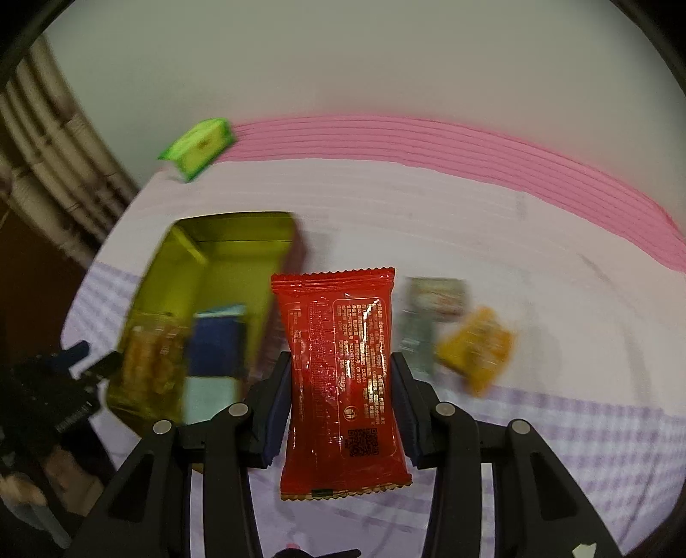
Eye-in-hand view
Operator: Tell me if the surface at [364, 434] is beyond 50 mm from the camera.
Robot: yep
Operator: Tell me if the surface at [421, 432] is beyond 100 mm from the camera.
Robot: nope
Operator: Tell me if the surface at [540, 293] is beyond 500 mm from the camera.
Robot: nope
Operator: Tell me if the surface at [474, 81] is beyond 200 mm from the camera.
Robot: yep
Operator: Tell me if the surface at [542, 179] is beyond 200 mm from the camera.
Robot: yep
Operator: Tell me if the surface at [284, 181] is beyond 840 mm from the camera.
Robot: nope
